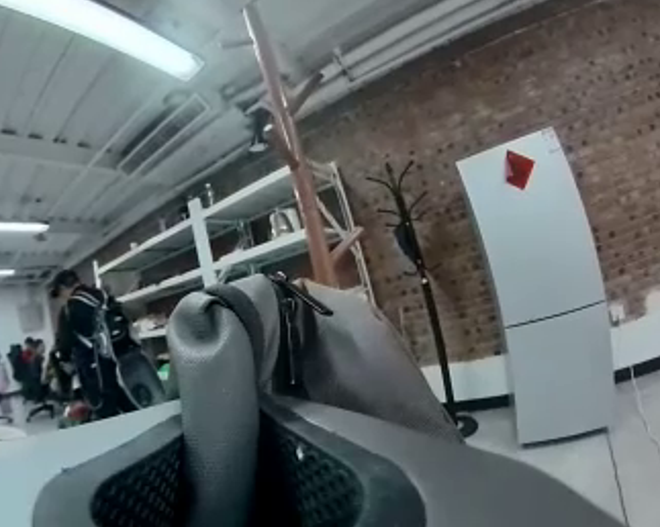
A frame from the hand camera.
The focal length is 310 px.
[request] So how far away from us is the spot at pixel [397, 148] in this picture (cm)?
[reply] 218.0 centimeters.
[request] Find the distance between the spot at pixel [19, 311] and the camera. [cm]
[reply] 354.2 centimeters.
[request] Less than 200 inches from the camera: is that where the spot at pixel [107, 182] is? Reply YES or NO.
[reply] YES.
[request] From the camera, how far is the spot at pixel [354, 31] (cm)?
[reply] 206.4 centimeters.
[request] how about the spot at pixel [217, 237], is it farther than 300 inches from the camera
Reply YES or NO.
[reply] NO.
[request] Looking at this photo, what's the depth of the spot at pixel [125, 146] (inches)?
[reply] 92.8 inches.
